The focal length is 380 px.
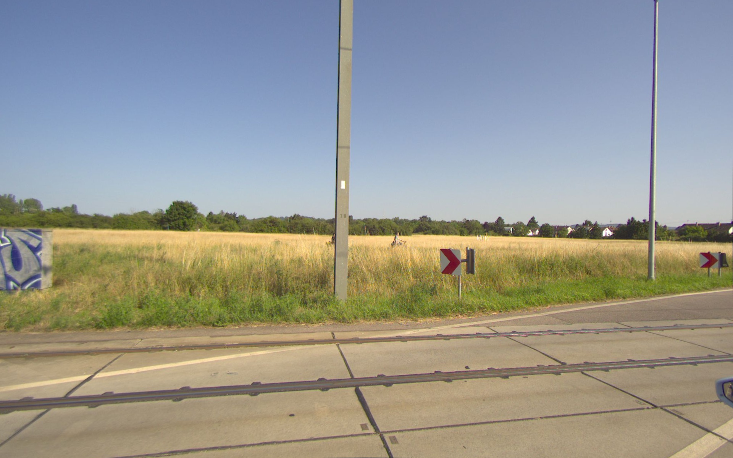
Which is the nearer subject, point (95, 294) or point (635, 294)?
point (95, 294)

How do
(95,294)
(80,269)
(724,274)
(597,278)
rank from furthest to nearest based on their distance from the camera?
(724,274), (597,278), (80,269), (95,294)

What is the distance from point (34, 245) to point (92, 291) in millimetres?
1683

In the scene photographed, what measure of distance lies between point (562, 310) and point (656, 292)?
4048 mm

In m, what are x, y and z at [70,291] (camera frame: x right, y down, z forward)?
(-5.41, 1.04, 6.80)

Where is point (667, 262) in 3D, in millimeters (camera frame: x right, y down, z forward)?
(10913, 1096, 13760)

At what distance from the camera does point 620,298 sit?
860 cm

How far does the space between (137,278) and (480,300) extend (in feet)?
21.6

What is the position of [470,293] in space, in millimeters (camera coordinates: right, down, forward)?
(2230, 1295, 8246)

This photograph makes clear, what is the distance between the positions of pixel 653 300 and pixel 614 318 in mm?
2763

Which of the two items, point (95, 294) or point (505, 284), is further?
point (505, 284)

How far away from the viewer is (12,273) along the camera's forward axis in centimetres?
711

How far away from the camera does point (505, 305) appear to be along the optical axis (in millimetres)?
7476

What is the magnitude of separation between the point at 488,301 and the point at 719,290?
7601 mm

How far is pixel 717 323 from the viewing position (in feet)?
21.8

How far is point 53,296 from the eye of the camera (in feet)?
20.7

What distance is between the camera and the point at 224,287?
7.64 metres

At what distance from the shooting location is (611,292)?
9256mm

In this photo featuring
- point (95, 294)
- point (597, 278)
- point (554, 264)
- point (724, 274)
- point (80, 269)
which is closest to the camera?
point (95, 294)

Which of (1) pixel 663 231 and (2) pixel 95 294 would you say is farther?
(1) pixel 663 231

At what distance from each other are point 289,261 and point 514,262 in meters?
6.87

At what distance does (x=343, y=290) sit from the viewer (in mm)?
6951

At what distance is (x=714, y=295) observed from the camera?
9.25 meters
